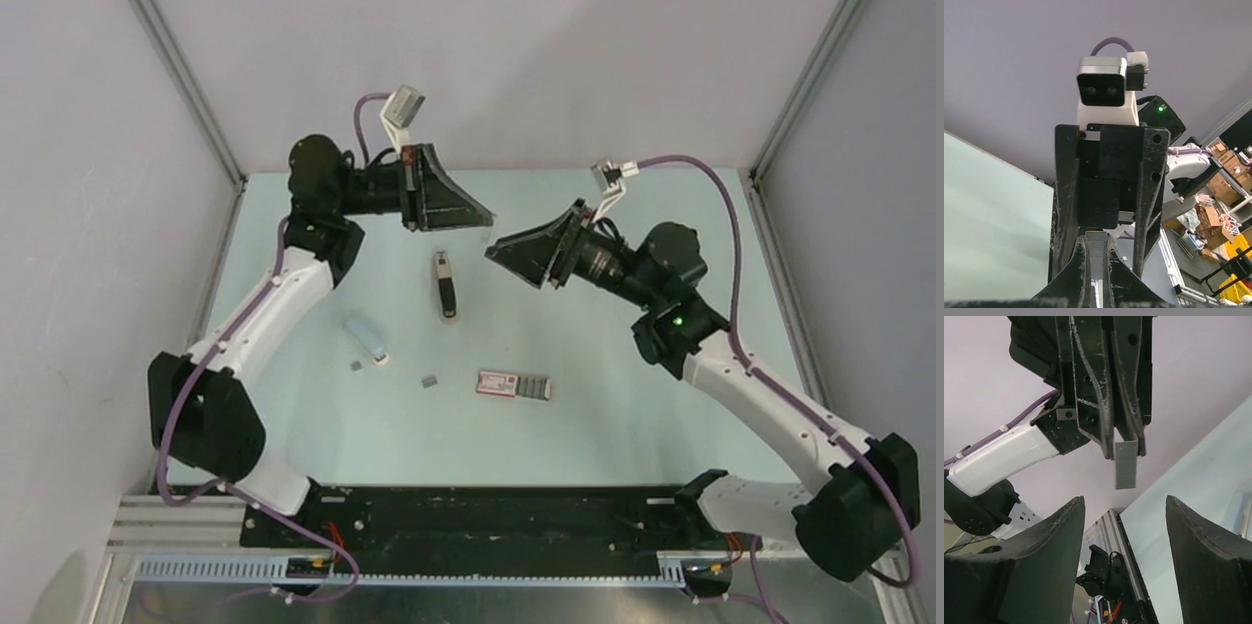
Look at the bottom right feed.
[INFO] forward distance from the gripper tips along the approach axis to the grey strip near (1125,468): 1.5 centimeters
